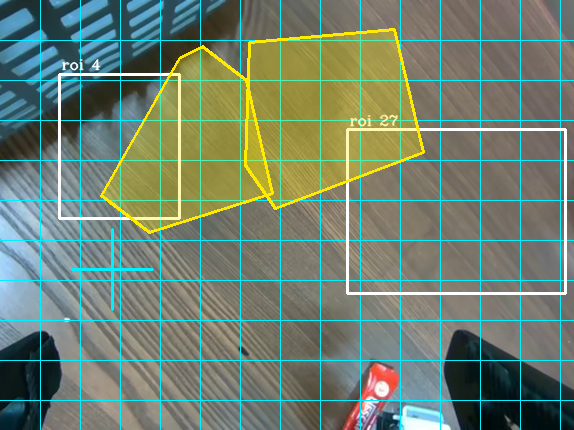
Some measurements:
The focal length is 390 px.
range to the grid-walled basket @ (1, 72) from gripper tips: 20.1 centimeters
